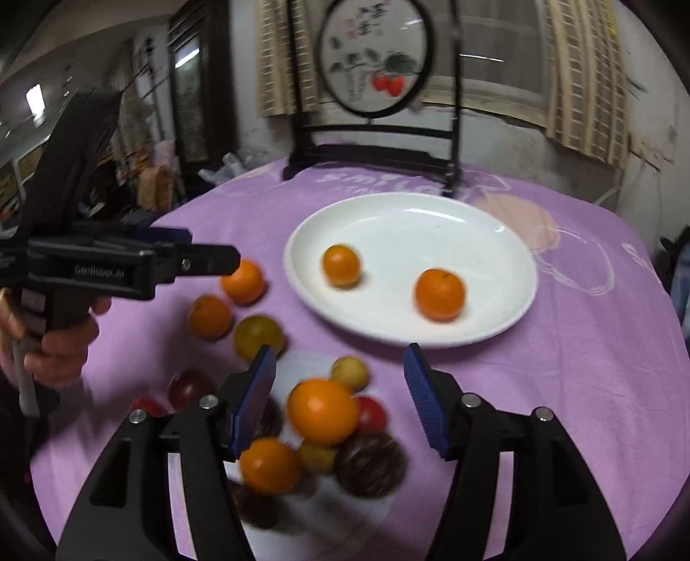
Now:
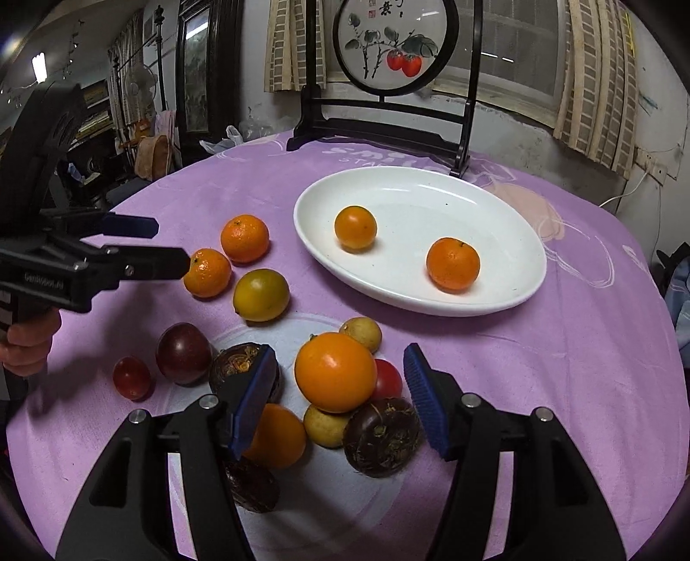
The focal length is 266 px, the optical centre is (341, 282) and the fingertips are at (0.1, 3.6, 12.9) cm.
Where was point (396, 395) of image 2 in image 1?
[381, 428]
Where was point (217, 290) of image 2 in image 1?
[220, 334]
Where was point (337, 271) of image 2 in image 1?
[325, 313]
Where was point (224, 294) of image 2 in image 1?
[225, 338]
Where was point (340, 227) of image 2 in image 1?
[327, 266]
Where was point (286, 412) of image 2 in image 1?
[282, 444]
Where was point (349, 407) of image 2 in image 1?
[337, 439]
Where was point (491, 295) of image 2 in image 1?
[480, 321]
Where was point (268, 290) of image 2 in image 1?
[263, 336]
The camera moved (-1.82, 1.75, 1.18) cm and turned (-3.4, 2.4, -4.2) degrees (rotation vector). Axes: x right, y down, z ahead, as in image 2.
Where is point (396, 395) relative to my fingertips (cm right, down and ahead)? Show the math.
Same point in image 1: (381, 428)
Lens distortion: large, but it mostly cancels out here
Corrected for the turn = (381, 428) rotated by (3.4, -2.4, 4.2) degrees = (359, 410)
Disparity in x = 359 - 396 = -37 px
Pixels from centre = 359 - 341 = 18 px
Depth = (focal length * move right - pixels from centre * move ahead) / disparity = (266 * (-1.82) - 18 * 1.18) / (-37) = (-484.12 - 21.24) / (-37) = -505.36 / (-37) = 13.7 cm
Right of the camera: about 3.1 cm
Down from the camera: about 6.3 cm
From the fingertips = (right, down, depth) - fingertips = (3.1, 6.3, 13.7) - (0.1, 3.6, 12.9) = (3.0, 2.7, 0.8) cm
Would closing now pinch that exact spot? no
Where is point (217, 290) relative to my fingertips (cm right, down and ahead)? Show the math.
Same point in image 1: (220, 334)
Lens distortion: too large to triangulate
Depth by eye: about 20.0 cm
Right of the camera: about -10.1 cm
Down from the camera: about 0.7 cm
From the fingertips = (right, down, depth) - fingertips = (-10.1, 0.7, 20.0) - (0.1, 3.6, 12.9) = (-10.2, -2.9, 7.1) cm
Would closing now pinch that exact spot? no
